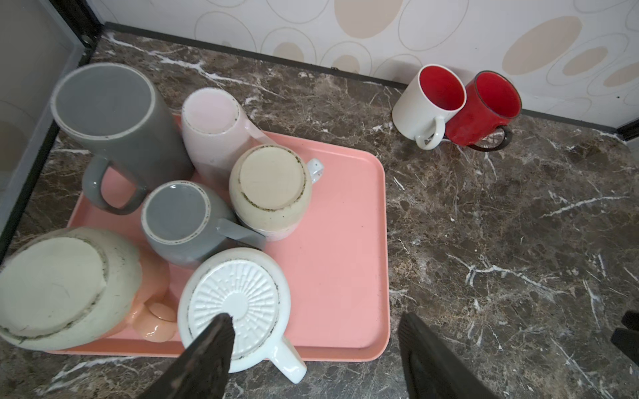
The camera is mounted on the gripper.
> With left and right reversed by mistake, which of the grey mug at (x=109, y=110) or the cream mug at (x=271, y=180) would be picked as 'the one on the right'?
the grey mug
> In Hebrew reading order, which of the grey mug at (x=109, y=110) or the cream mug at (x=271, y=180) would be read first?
the cream mug
